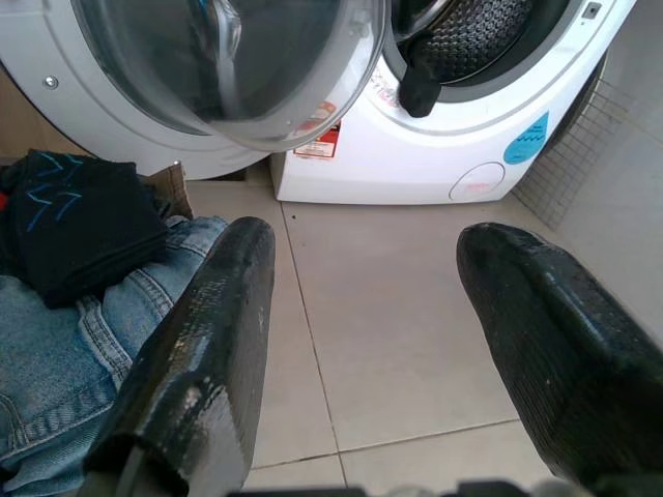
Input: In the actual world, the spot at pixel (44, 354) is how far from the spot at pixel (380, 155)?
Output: About 627 millimeters.
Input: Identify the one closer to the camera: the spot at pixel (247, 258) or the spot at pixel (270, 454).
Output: The spot at pixel (247, 258).
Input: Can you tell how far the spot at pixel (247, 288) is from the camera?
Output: About 69 millimeters.
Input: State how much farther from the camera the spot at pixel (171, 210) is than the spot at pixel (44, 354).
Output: About 115 millimeters.
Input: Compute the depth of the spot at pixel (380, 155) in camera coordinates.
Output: About 762 millimeters.
